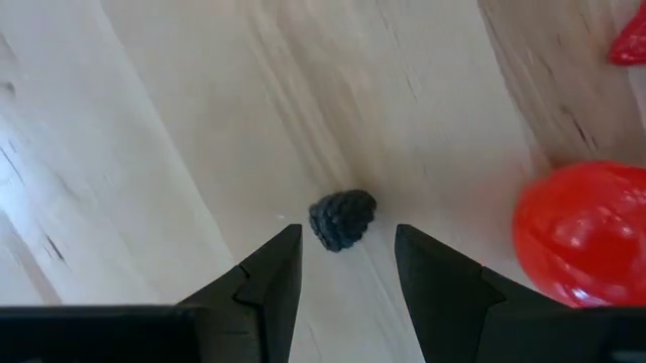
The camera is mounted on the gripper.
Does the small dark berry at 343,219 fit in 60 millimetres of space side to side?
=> Yes.
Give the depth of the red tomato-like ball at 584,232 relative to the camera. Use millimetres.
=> 108 millimetres.
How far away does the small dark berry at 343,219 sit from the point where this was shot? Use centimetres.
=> 12.6 centimetres.
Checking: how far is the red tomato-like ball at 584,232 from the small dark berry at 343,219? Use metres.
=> 0.082 metres.
